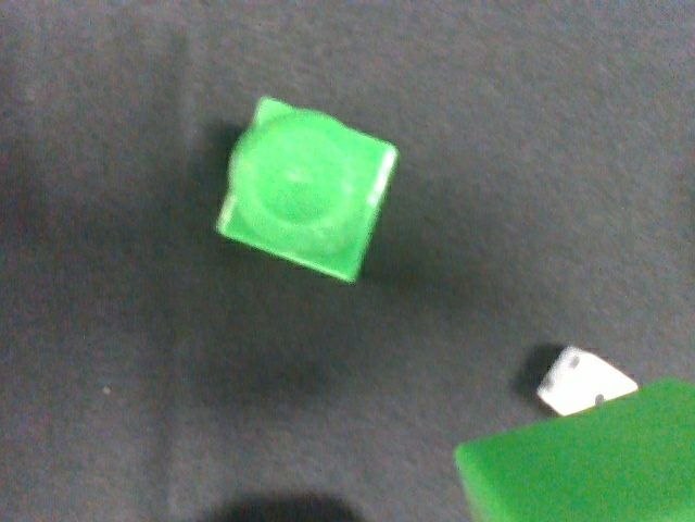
the depth at the spot at pixel (577, 146)?
=> 0.178 metres
How far away does the spot at pixel (135, 436) sit from the point where this was shot?
=> 0.181 metres
What distance separates the spot at pixel (174, 20) from the camera?
=> 0.180 metres
Please tell me whether the spot at pixel (615, 213) or the spot at pixel (249, 170) is farther from the camera.
=> the spot at pixel (615, 213)
0.09 metres: is the spot at pixel (215, 343) farther than that from the camera? Return a boolean.
=> true
